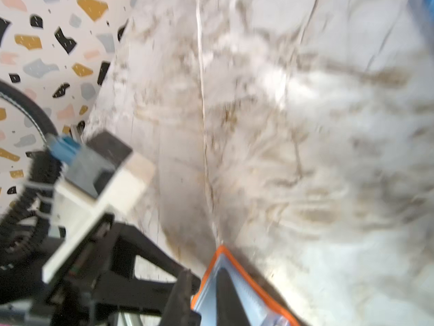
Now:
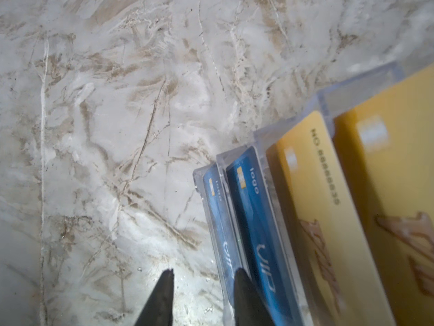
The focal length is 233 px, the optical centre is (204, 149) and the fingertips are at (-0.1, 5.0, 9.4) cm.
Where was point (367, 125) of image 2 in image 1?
out of view
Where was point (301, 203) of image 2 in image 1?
out of view
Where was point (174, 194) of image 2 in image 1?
[363, 36]
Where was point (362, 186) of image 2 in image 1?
out of view
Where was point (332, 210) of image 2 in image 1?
out of view
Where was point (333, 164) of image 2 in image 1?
out of view
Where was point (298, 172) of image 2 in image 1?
out of view
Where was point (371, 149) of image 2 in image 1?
out of view
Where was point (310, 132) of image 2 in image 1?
out of view
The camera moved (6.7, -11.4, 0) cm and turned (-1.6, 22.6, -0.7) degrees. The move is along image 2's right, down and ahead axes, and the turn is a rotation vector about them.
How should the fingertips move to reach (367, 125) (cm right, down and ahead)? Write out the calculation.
In image 1: out of view, so can't triangulate
Estimated depth ≈ 7.7 cm
Right of the camera = (x - centre x) · depth / focal length = (367 - 204) · 7.7 / 233 = 5.4 cm
Down from the camera = (y - centre y) · depth / focal length = (125 - 149) · 7.7 / 233 = -0.8 cm
From the fingertips = (right, down, depth) - fingertips = (5.4, -0.8, 7.7) - (-0.1, 5.0, 9.4) = (5.5, -5.8, -1.7) cm
Between the fingers? no
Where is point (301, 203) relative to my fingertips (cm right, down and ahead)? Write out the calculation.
In image 1: out of view, so can't triangulate
Estimated depth ≈ 9.7 cm
Right of the camera ≈ 4.0 cm
Down from the camera ≈ 2.1 cm
From the fingertips = (right, down, depth) - fingertips = (4.0, 2.1, 9.7) - (-0.1, 5.0, 9.4) = (4.1, -2.9, 0.3) cm
Between the fingers? no
